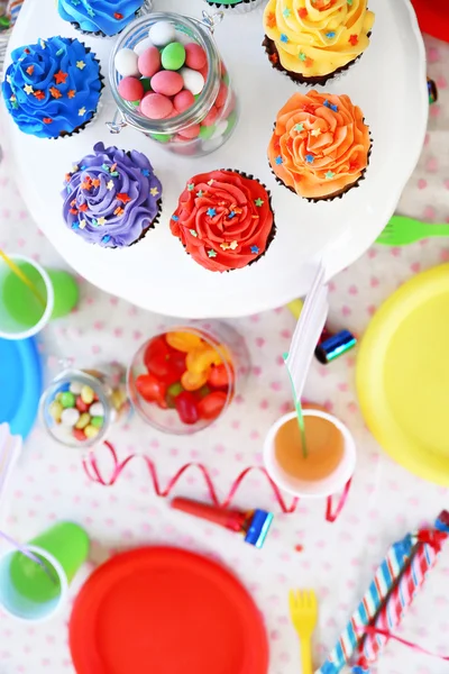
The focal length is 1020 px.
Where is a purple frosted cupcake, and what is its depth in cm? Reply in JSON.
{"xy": [111, 197], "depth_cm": 68.9}
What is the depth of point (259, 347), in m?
0.834
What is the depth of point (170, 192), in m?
0.750
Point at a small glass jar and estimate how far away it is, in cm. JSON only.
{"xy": [205, 105], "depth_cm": 67.2}
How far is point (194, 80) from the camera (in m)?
0.663
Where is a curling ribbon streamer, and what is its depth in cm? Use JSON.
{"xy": [207, 476], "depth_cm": 85.0}
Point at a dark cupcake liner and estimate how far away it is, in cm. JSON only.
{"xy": [299, 75], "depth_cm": 72.4}
